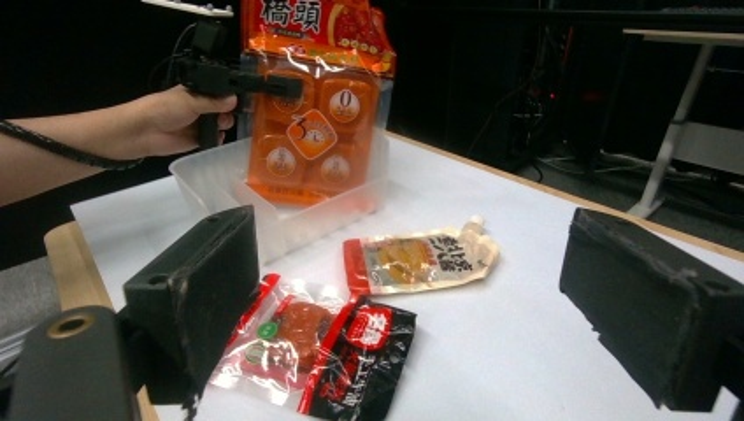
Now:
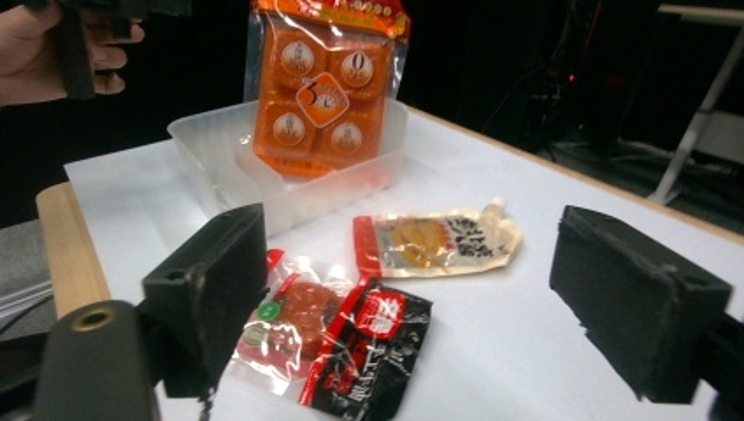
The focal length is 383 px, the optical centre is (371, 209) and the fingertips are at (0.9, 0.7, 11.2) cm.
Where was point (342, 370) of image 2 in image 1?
[336, 379]
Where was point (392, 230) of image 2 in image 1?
[379, 251]
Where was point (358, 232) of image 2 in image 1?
[348, 254]
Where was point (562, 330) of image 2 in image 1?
[541, 336]
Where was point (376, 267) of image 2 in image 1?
[365, 285]
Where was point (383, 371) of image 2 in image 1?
[373, 378]
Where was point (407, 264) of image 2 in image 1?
[394, 281]
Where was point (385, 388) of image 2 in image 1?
[375, 393]
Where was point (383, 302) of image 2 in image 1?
[372, 317]
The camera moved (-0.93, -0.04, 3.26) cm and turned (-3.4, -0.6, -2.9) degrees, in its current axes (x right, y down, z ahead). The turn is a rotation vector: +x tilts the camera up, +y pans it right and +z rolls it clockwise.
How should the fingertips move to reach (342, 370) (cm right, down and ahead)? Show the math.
Same point in image 1: (336, 379)
Lens distortion: small
Without the rotation = (336, 379) rotated by (3.4, 0.6, 2.9) degrees = (333, 351)
Disparity in y = 351 - 370 = -19 px
Pixels from centre = 351 - 209 = 142 px
Depth = (focal length × move down - pixels from centre × move ahead) / disparity = (383 × (-0.04) - 142 × 3.26) / (-19) = (-15.32 - 462.92) / (-19) = -478.24 / (-19) = 25.2 cm
Right of the camera = (x - centre x) × depth / focal length = (342 - 371) × 25.2 / 383 = -1.9 cm
Down from the camera = (y - centre y) × depth / focal length = (370 - 209) × 25.2 / 383 = 10.6 cm
From the fingertips = (right, down, depth) - fingertips = (-1.9, 10.6, 25.2) - (0.9, 0.7, 11.2) = (-2.8, 9.9, 14.0) cm
Between the fingers? no
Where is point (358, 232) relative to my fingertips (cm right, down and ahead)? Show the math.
Same point in image 1: (348, 254)
Lens distortion: small
Without the rotation = (348, 254) rotated by (3.4, 0.6, 2.9) degrees = (350, 230)
Disparity in x = 350 - 358 = -8 px, too small to triangulate
Estimated depth ≈ 36.8 cm
Right of the camera = (x - centre x) × depth / focal length = (358 - 371) × 36.8 / 383 = -1.2 cm
Down from the camera = (y - centre y) × depth / focal length = (232 - 209) × 36.8 / 383 = 2.2 cm
From the fingertips = (right, down, depth) - fingertips = (-1.2, 2.2, 36.8) - (0.9, 0.7, 11.2) = (-2.1, 1.5, 25.6) cm
Between the fingers? no
